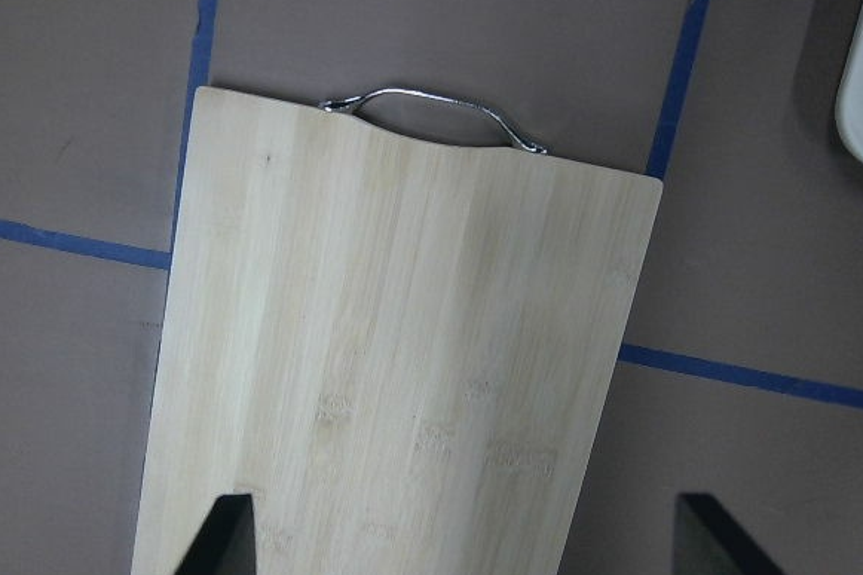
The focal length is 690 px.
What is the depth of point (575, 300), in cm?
35.6
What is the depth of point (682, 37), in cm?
33.9
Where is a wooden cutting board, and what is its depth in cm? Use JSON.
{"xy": [398, 308], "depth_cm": 36.3}
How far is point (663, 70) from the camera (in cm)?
34.3
